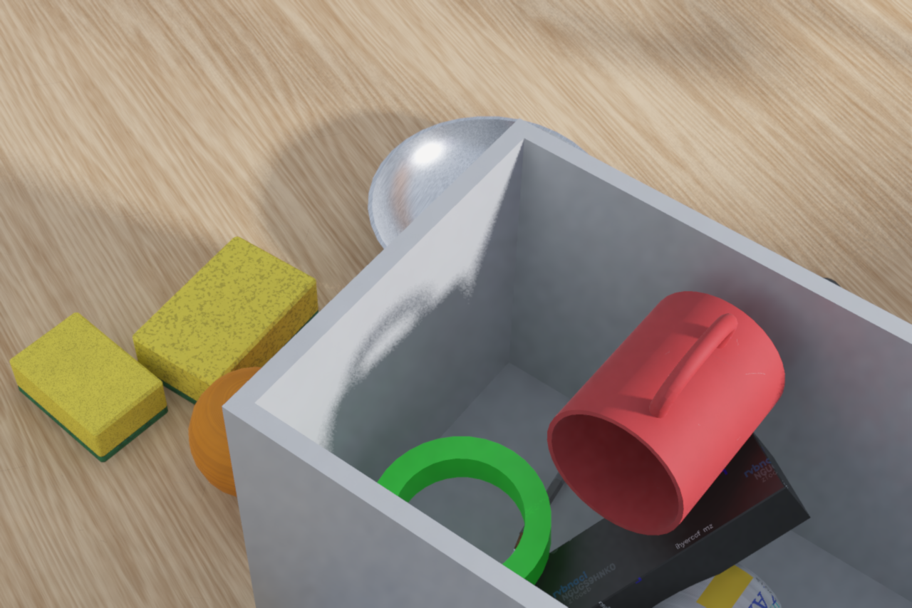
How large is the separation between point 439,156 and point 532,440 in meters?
0.25

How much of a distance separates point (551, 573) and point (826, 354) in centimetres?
19.8

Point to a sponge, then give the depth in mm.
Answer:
(90,386), 1047 mm

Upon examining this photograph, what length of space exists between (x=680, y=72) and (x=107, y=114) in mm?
454

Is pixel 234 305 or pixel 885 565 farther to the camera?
pixel 234 305

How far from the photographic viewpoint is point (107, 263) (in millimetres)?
1158

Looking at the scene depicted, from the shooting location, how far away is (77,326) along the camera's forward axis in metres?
1.08

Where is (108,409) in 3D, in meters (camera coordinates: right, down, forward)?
(-0.223, 0.068, 1.036)

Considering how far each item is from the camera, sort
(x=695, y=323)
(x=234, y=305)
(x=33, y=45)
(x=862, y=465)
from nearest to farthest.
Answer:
(x=695, y=323) < (x=862, y=465) < (x=234, y=305) < (x=33, y=45)

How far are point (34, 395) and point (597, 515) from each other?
37.8cm

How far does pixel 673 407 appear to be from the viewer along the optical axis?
2.721ft

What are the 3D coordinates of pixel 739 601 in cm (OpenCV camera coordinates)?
(16.0, 16.8, 90.8)

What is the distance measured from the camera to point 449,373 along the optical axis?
40.22 inches

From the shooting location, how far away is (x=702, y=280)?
918 mm

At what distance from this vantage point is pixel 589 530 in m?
0.92

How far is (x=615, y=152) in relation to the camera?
123.6 cm

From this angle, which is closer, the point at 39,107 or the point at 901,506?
the point at 901,506

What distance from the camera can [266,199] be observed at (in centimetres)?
119.9
